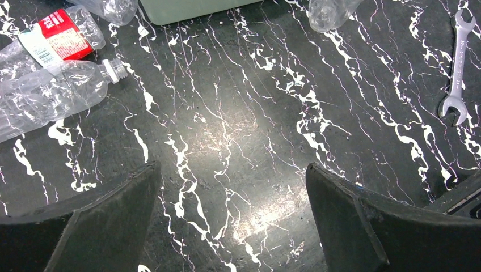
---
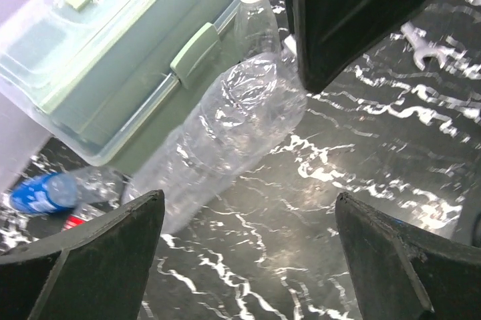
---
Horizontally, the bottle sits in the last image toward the left.
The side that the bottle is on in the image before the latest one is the left.
